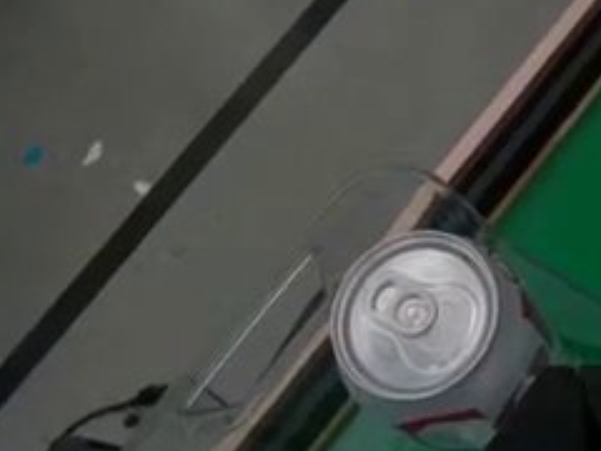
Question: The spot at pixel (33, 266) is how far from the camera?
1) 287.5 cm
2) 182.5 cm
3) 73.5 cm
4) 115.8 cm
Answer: 2

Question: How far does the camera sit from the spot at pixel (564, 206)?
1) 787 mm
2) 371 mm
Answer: 2

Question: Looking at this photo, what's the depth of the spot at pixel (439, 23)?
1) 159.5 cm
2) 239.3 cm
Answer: 1

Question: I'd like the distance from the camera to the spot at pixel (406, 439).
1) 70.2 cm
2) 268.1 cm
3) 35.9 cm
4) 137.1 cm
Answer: 3

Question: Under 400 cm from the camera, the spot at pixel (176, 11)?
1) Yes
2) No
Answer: 1

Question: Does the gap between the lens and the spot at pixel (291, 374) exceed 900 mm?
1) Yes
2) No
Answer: 2

